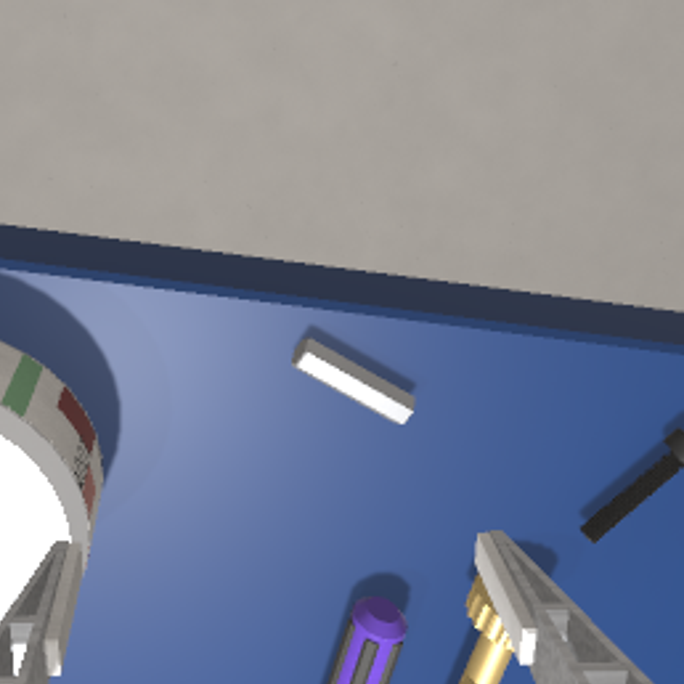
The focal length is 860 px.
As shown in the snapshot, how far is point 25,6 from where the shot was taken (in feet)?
2.659

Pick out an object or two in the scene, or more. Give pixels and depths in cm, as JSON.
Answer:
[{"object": "bolt", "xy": [648, 483], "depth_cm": 25.6}]

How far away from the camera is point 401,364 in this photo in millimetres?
238

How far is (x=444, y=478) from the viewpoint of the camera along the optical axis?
0.839ft

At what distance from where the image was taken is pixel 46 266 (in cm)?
21.3

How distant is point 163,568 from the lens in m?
0.257

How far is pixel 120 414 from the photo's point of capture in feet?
0.764

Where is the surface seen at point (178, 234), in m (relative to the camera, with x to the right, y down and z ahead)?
(-0.184, -0.120, 0.943)

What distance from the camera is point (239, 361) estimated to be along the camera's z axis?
0.757ft

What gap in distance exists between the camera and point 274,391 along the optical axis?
0.236m
